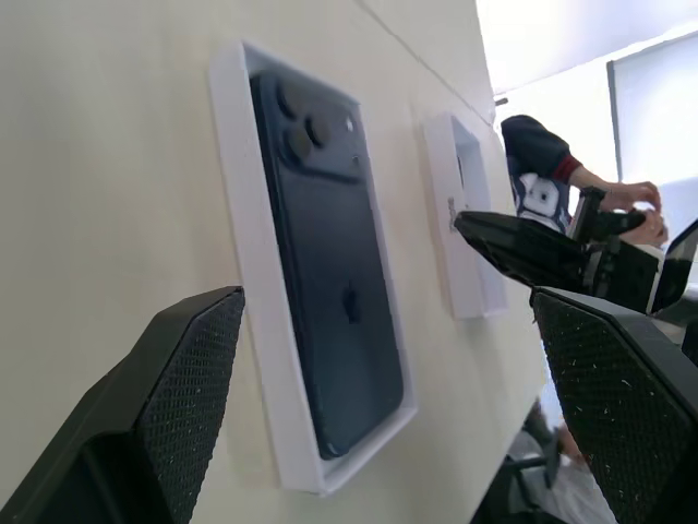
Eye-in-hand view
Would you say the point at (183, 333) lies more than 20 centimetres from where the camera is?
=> no
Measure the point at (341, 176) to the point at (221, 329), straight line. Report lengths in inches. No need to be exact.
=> 6 inches
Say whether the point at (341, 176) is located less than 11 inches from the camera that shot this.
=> yes
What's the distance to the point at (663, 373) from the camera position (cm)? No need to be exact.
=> 6 centimetres
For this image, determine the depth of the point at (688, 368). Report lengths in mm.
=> 63 millimetres
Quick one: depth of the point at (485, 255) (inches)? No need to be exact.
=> 10 inches
